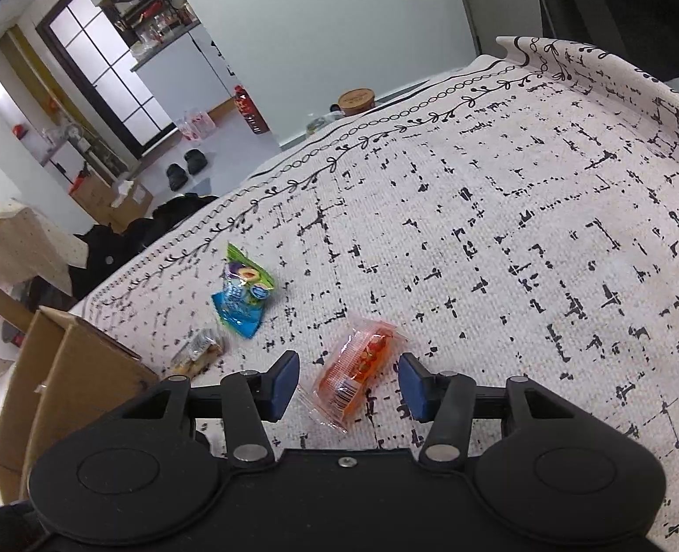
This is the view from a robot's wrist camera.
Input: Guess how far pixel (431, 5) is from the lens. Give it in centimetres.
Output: 88.8 cm.
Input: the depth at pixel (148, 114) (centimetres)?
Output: 237.0 cm.
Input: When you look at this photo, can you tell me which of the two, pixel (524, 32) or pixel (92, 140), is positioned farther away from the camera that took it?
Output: Pixel (92, 140).
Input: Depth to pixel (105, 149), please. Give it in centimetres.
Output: 232.2 cm.
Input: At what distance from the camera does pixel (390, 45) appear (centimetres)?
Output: 101.7 cm.
